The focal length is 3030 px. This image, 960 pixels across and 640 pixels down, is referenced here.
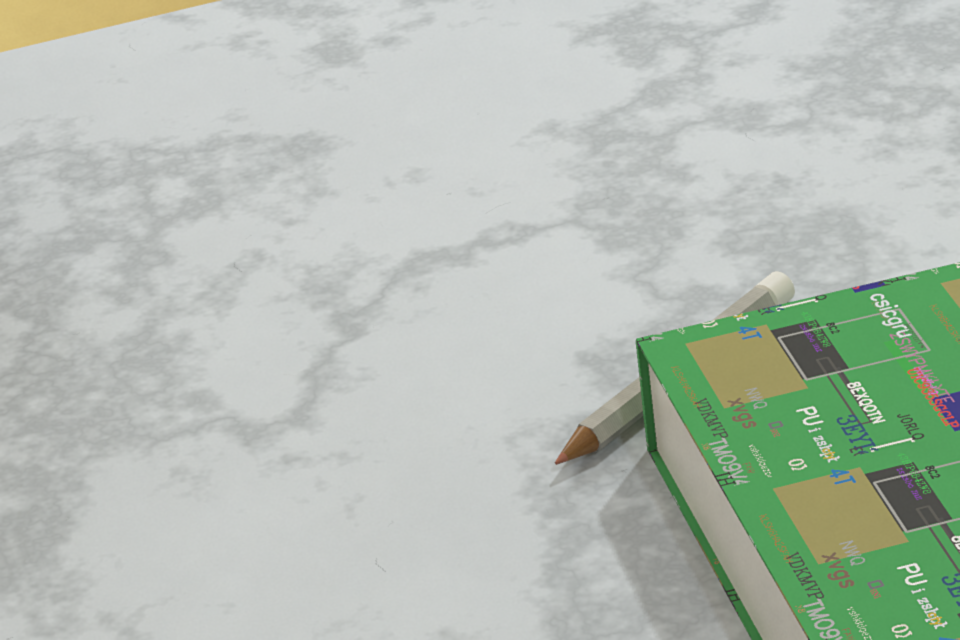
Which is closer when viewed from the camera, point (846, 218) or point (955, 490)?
point (955, 490)

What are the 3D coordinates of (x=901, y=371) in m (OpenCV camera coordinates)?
(0.097, 0.012, 0.694)

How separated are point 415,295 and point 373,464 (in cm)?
7.9

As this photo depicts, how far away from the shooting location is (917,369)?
69.4 centimetres

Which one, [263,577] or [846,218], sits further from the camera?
[846,218]

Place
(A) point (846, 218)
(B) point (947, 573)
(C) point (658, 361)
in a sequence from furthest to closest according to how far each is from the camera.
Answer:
(A) point (846, 218), (C) point (658, 361), (B) point (947, 573)

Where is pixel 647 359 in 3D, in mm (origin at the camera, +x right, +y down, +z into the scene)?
(39, 9, 712)

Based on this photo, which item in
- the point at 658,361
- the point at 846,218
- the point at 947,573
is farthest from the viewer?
the point at 846,218

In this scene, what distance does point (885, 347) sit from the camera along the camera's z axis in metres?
0.70

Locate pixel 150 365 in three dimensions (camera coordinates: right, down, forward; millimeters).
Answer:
(-87, 12, 798)

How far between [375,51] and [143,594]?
27.5 cm

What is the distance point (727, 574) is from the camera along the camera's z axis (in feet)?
2.26

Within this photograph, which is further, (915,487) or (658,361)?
(658,361)

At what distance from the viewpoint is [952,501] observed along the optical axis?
65.0 cm

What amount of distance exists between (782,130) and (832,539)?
9.63 inches

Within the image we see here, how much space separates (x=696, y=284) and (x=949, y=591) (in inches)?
7.58

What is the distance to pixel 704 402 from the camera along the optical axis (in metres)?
0.69

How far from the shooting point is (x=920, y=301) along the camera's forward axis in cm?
71.9

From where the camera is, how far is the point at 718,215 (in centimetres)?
82.9

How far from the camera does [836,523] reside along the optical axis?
2.125ft

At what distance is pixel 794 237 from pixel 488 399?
0.10 meters

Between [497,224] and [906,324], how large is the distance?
0.16m

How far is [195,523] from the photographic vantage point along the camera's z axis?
2.408ft
